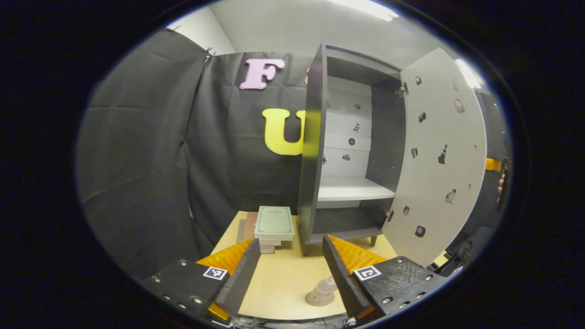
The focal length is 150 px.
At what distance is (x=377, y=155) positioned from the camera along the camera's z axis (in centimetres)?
69.1

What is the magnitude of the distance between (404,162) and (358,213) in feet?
1.36

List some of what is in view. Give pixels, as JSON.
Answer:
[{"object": "round coaster", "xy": [318, 301]}, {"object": "dark cabinet", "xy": [313, 137]}]

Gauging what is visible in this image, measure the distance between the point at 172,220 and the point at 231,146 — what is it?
2.233ft

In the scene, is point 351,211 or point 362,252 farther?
point 351,211

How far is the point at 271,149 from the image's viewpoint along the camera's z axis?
911 millimetres

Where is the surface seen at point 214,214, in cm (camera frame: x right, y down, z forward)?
(-57.2, 41.1, 90.3)

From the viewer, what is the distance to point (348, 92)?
2.334ft

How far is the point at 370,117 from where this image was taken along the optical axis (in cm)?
74.4

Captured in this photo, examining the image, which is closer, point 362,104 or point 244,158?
point 362,104

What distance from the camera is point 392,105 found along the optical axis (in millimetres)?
531

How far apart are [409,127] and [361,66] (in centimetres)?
35.2

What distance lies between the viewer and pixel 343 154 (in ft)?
2.52

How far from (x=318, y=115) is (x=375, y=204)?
0.58 meters

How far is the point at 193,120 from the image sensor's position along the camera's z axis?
2.635ft

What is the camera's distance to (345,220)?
66.1 cm

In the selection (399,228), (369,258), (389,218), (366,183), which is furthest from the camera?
(366,183)

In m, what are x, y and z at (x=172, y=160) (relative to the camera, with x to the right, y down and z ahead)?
(-0.729, -0.034, 0.664)
